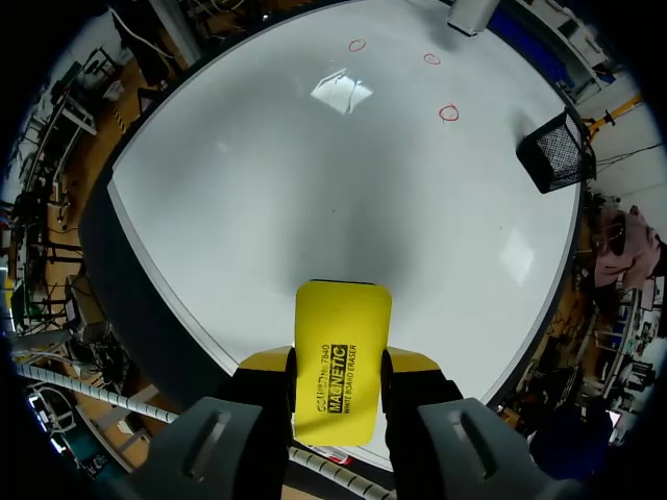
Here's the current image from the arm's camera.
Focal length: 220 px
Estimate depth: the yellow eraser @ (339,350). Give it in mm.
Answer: roughly 96 mm
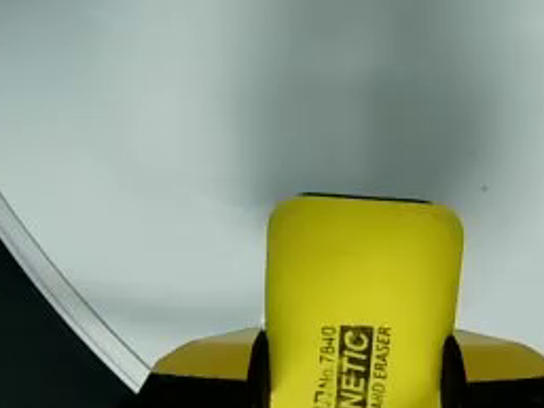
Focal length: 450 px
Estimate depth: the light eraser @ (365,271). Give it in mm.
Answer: roughly 96 mm
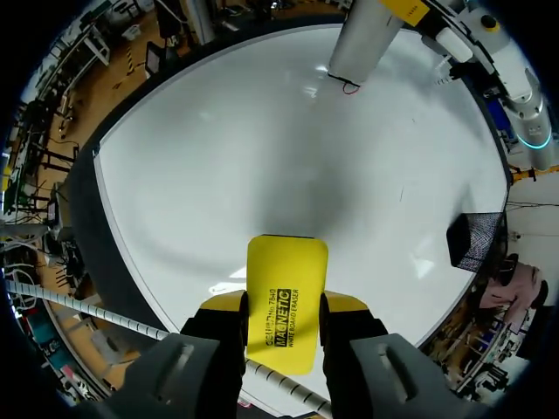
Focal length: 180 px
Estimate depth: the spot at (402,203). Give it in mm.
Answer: roughly 196 mm
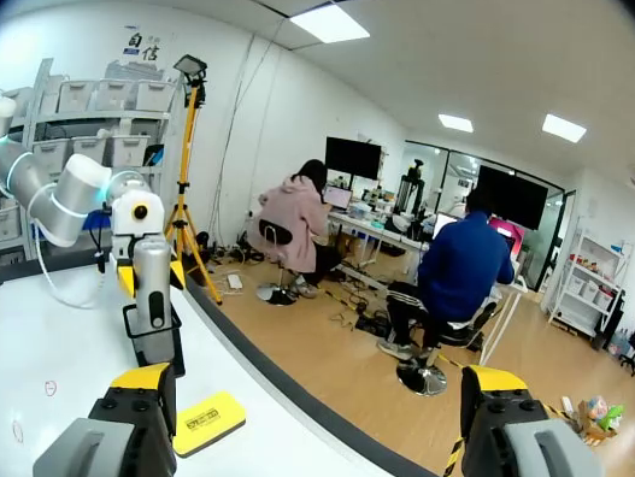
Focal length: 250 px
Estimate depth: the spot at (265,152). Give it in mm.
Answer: roughly 2960 mm
